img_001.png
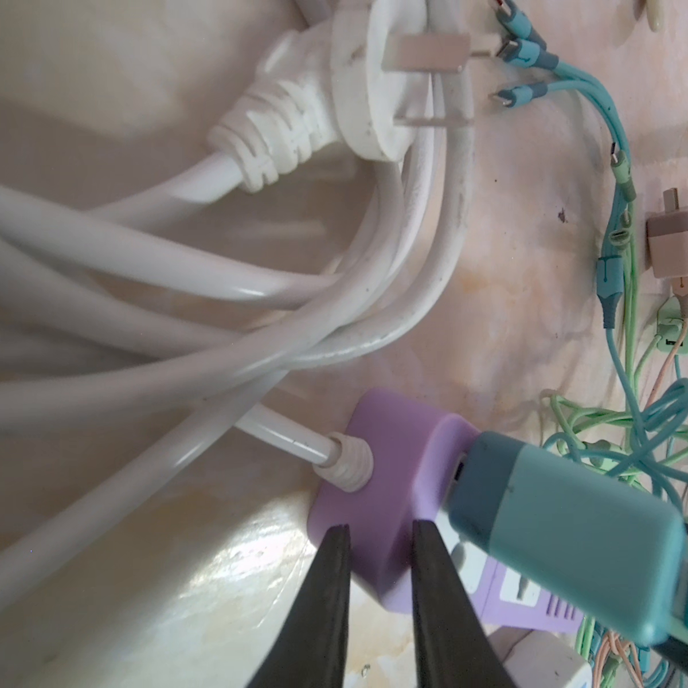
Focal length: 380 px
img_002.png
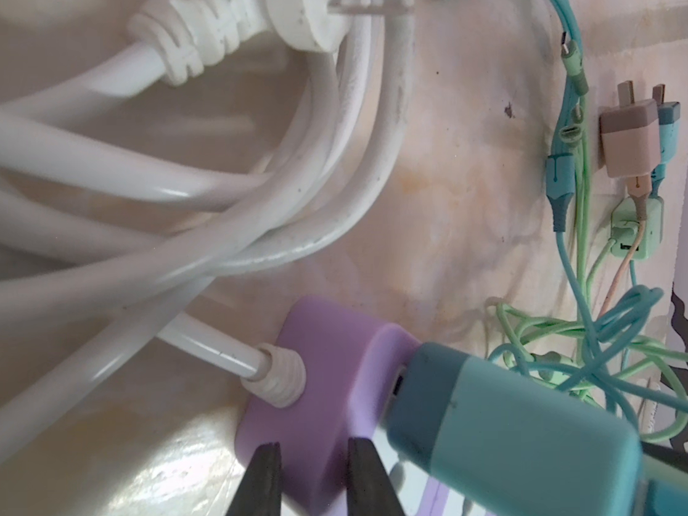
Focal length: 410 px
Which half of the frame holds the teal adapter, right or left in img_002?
right
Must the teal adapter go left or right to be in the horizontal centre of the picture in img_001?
left
